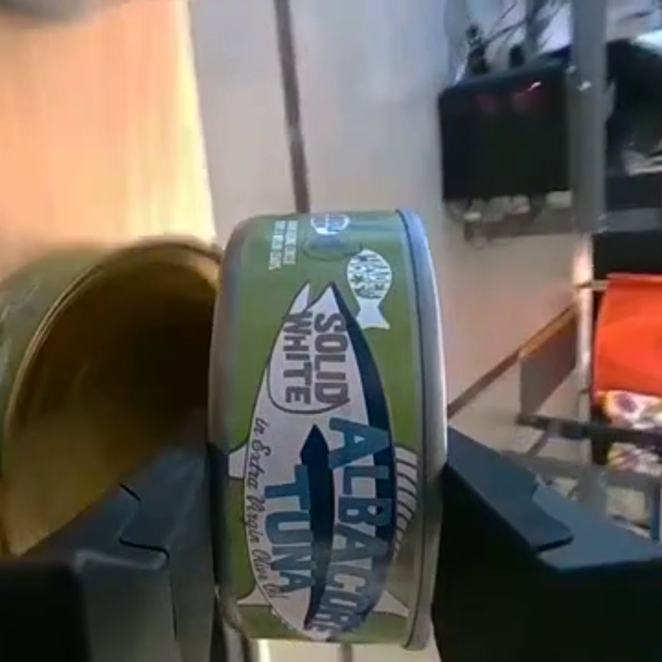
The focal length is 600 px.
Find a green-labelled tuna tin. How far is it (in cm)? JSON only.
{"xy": [328, 346], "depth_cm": 8.4}
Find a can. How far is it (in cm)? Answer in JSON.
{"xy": [74, 385], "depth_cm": 15.3}
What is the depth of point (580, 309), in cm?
432.5
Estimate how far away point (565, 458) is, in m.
3.405
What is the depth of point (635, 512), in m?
2.987
